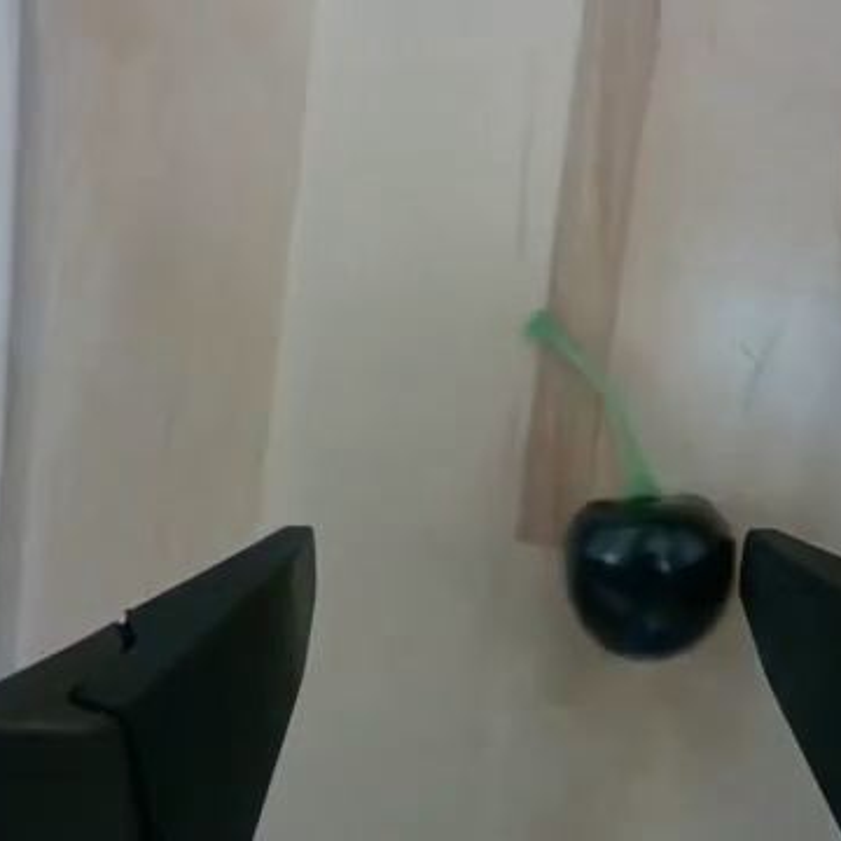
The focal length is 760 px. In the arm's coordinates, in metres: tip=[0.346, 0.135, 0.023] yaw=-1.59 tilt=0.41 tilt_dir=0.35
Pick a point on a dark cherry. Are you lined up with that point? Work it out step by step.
Dark cherry: at (648, 573)
Going straight down, the gripper lands at: (538, 546)
Offset right in the picture ≈ 0.016 m
Offset up in the picture ≈ -0.002 m
Picture right, in the arm's axes = (cos(yaw), sin(yaw)) = (cos(-1.59), sin(-1.59)) = (-0.019, -1.000)
Picture up, in the arm's axes = (-sin(yaw), cos(yaw)) = (1.000, -0.019)
Move = offset right × picture right + offset up × picture up = 0.016 × (-0.019, -1.000) + (-0.002) × (1.000, -0.019) = (-0.002, -0.016) m
New position = tip + move = (0.346, 0.135) + (-0.002, -0.016) = (0.344, 0.119) m
Distance to move = √((-0.002)² + (-0.016)²) = 0.016 m
Lined up (within 0.02 m)? 0.016 < 0.02, so yes
